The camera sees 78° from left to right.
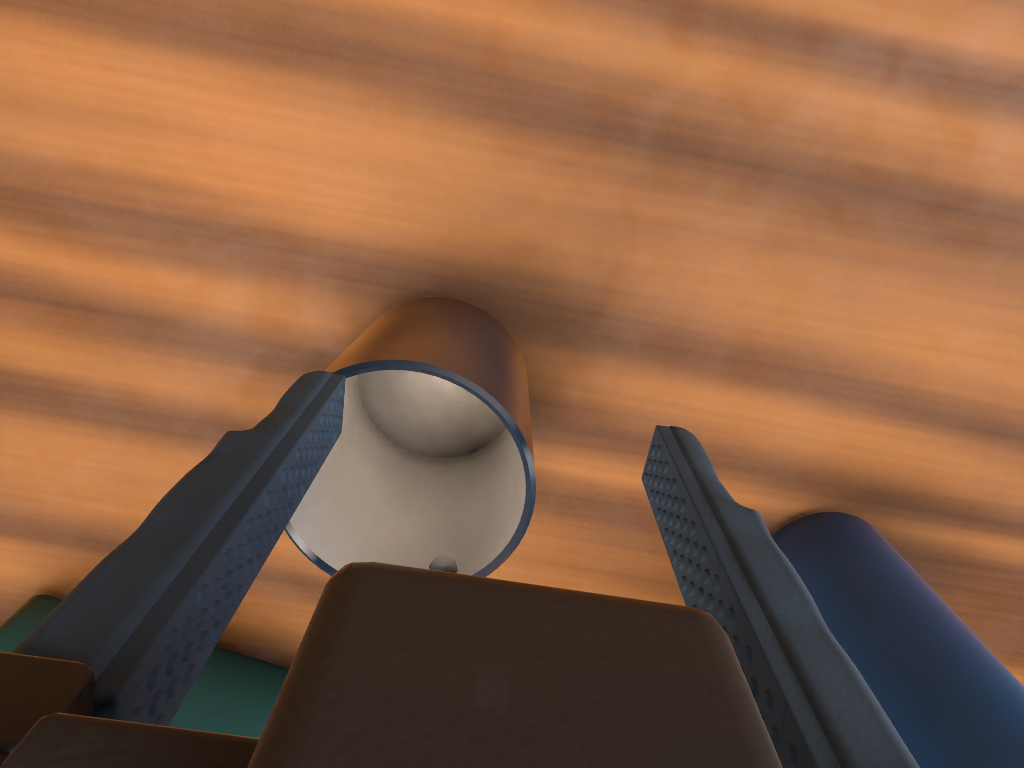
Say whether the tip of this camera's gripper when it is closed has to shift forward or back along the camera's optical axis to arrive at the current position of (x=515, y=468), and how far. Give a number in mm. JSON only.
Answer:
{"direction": "forward", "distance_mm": 61}

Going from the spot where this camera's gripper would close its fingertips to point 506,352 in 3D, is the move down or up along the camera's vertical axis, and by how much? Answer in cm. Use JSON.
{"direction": "up", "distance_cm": 2.3}

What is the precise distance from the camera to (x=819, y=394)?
0.278 metres

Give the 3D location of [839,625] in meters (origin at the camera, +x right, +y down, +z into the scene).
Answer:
(0.123, 0.091, 0.238)

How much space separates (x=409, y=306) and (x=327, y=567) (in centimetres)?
10.2

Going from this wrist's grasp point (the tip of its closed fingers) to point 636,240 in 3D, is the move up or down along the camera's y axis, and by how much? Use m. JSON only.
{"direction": "up", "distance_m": 0.070}

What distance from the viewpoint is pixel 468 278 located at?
0.263m

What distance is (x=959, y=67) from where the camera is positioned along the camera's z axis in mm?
233

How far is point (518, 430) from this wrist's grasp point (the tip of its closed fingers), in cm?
1.5

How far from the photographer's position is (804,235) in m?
0.255

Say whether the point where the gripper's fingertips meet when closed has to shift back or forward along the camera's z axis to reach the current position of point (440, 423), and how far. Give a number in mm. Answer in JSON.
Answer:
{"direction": "forward", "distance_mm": 111}

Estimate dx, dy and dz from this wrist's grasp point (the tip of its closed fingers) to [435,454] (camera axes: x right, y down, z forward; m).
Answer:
(-0.031, 0.020, 0.116)

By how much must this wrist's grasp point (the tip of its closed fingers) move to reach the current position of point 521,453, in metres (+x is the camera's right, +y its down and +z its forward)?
(0.006, 0.008, 0.016)

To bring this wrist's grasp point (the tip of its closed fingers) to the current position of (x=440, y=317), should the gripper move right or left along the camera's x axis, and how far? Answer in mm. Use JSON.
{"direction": "left", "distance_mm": 22}

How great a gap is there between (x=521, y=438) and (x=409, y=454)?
0.112m

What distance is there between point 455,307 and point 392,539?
0.296ft

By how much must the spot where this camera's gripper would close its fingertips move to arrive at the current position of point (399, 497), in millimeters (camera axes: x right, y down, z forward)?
(-41, 33, 82)

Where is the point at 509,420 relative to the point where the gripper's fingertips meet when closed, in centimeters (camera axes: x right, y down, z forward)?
(0.3, -0.1, 1.2)

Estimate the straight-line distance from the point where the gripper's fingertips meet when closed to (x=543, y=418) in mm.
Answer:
117

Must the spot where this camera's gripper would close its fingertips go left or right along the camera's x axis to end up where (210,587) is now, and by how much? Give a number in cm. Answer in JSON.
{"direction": "left", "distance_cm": 4.0}
